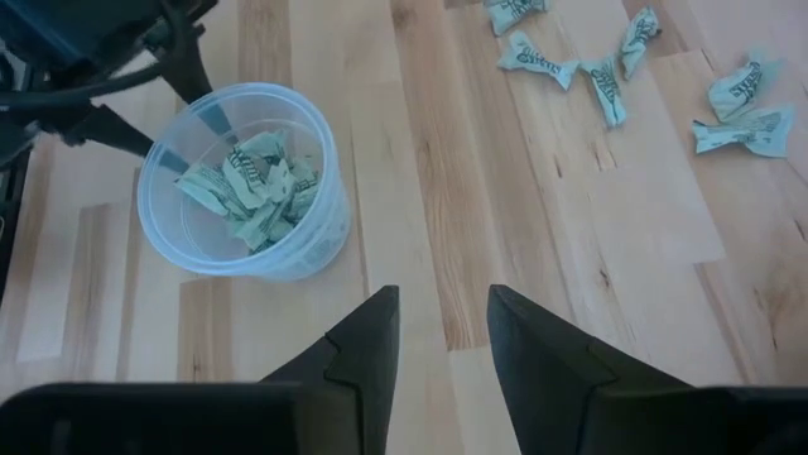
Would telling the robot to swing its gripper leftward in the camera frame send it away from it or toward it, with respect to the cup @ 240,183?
toward it
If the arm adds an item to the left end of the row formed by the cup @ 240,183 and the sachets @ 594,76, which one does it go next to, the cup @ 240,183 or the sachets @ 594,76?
the cup
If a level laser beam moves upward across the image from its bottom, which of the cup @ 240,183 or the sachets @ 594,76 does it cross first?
the cup
